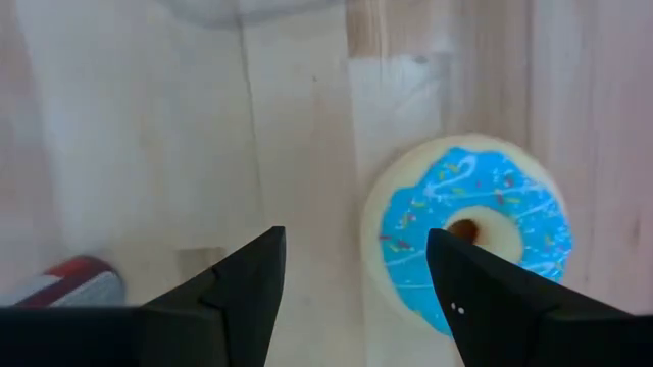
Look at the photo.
Do we move right or left to line up with the blue-iced sprinkled doughnut?
right
Using the camera on my hand, how far up or down is the blue-iced sprinkled doughnut from where I point (cm)? Digits only. Use signs: + is up.
1.6
Checking: how far is the blue-iced sprinkled doughnut from my camera right now (cm)? Digits only.
11.9
